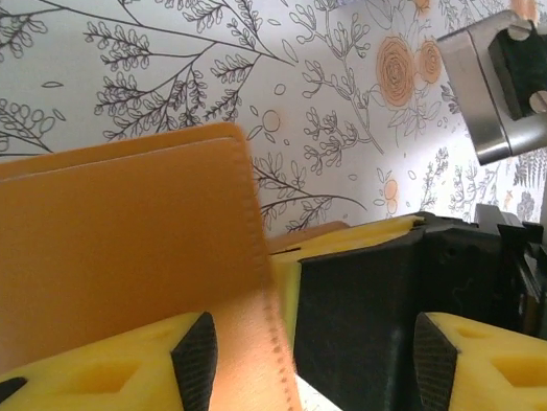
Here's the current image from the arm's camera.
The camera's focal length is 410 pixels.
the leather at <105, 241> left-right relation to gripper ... Left
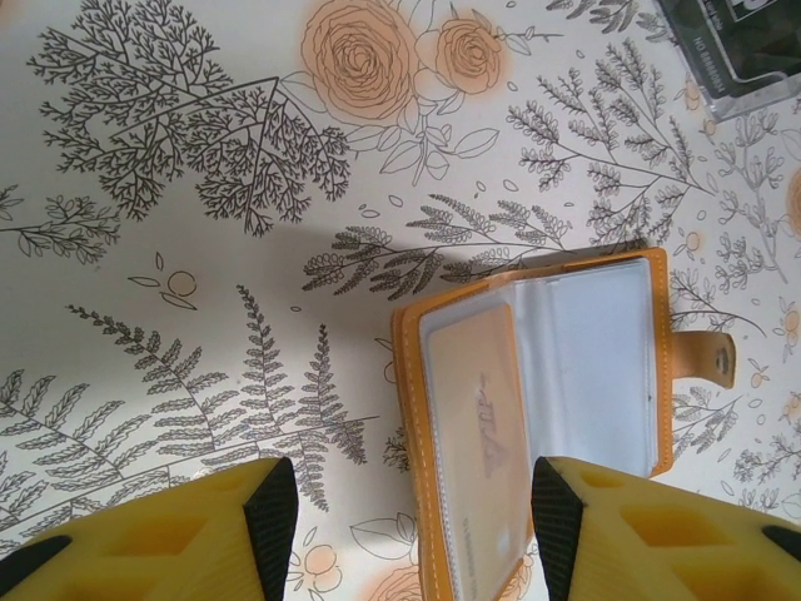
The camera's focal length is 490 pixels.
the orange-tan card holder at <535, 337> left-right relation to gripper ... Right
